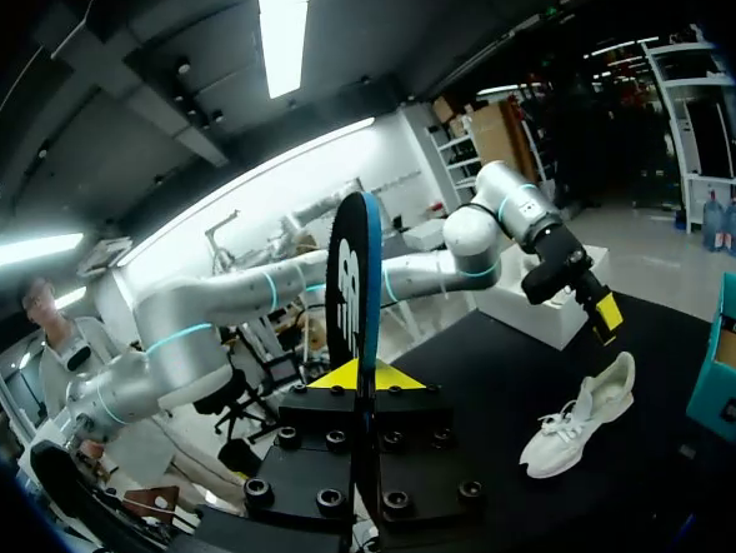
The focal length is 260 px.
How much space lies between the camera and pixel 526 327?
0.64 m

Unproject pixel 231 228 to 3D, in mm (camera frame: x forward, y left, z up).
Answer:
(4236, 2435, 841)

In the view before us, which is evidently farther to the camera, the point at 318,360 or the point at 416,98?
the point at 416,98

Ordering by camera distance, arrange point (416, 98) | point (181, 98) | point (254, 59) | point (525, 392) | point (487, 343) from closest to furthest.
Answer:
point (525, 392) < point (487, 343) < point (181, 98) < point (254, 59) < point (416, 98)

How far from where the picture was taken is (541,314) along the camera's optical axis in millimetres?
554

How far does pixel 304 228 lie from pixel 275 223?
326.1cm

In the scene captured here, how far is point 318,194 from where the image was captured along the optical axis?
4493 millimetres

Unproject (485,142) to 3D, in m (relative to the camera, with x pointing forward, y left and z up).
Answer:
(3.169, -1.687, 1.907)

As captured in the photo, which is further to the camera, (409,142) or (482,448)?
(409,142)

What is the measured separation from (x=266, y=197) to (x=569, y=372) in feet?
15.56

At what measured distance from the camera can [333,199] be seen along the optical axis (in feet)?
5.29

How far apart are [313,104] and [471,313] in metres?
4.83

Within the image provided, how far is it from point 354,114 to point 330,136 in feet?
2.14

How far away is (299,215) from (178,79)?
2.31 metres

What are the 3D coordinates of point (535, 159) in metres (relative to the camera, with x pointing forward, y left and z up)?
(2.769, -2.245, 1.538)

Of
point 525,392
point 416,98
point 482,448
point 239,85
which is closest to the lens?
point 482,448

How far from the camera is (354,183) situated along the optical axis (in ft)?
5.41

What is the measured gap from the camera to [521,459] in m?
0.32

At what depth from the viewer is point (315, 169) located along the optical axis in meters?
4.42

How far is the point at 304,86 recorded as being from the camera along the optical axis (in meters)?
3.42

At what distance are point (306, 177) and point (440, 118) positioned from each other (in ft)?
9.34

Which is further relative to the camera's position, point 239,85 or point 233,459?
point 239,85

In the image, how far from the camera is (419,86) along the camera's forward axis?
13.537 ft
